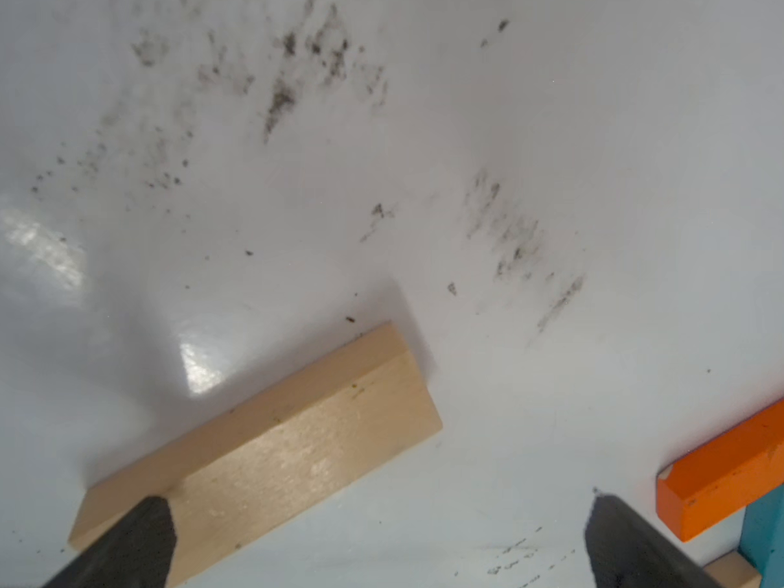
To point the jaws dead-on at the beige block at <317, 430>, how much should they move horizontally and vertically in the gripper frame?
1.6 centimetres left, 0.7 centimetres up

Out of the teal block at <779, 522> and the orange block at <761, 452>, which is closer to the end effector?
The orange block

Along the line the hand is pointing, how far ahead of the fingertips does the beige block at <317, 430> lie?
1.8 centimetres

